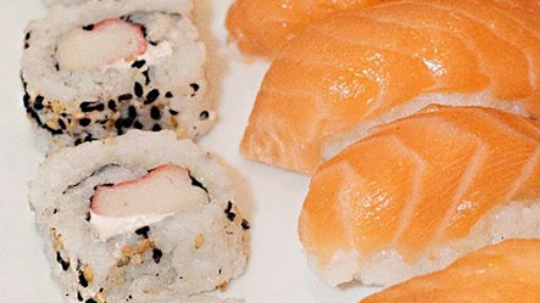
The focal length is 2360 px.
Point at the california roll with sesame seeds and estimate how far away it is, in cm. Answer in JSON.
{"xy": [138, 218], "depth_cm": 46.3}
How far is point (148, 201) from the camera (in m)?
0.467
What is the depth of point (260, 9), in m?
0.500
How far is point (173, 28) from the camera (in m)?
0.498
